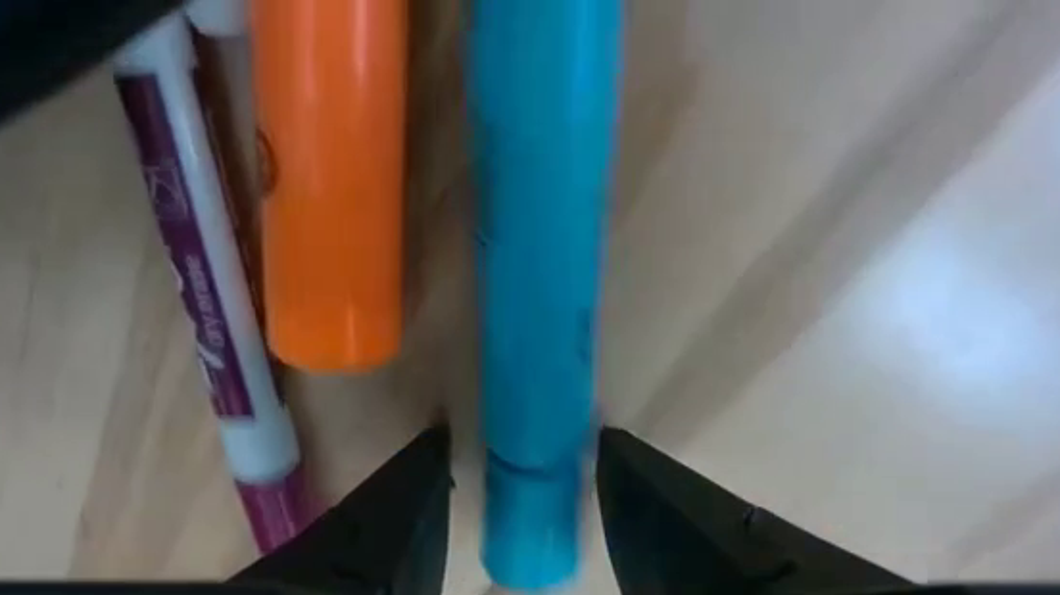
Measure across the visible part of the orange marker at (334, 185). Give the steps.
True size ≈ 1.8 cm
Opposite edges: (262, 185), (402, 185)
Size in the image = 402 − 262 = 140 px
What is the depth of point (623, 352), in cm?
10.9
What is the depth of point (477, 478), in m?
0.12
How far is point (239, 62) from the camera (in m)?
0.08
